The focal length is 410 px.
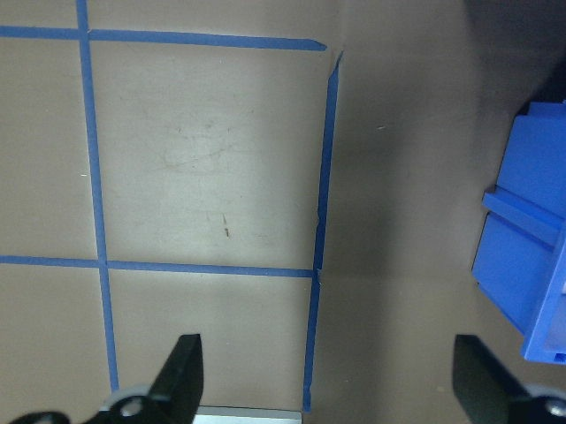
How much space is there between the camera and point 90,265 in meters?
0.459

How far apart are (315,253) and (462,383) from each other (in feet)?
1.055

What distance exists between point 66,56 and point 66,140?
82 mm

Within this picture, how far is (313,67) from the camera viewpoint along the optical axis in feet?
1.296

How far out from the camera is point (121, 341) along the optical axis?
0.488m

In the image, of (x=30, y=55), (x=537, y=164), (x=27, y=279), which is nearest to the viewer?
(x=537, y=164)

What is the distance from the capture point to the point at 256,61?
39.4 cm

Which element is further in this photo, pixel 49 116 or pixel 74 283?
pixel 74 283

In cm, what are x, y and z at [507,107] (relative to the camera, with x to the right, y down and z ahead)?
(21.8, -10.4, 40.4)

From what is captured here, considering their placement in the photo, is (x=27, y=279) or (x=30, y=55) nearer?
(x=30, y=55)

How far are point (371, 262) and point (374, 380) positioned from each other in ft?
0.514

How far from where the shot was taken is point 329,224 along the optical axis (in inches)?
17.40

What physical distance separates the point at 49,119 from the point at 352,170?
0.312 metres

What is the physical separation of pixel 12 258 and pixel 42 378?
162mm

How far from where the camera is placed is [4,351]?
494 mm

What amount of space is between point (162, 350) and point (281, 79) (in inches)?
13.43

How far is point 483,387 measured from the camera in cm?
11.6

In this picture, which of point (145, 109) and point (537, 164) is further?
point (145, 109)

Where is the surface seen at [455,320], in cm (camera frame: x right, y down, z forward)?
(19.5, 12.5, 47.4)

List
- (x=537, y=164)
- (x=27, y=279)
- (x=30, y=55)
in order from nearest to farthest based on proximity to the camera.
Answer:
(x=537, y=164)
(x=30, y=55)
(x=27, y=279)

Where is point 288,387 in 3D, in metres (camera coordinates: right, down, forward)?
(0.003, 0.216, 0.504)

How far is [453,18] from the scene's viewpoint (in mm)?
381

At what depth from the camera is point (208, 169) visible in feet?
1.396
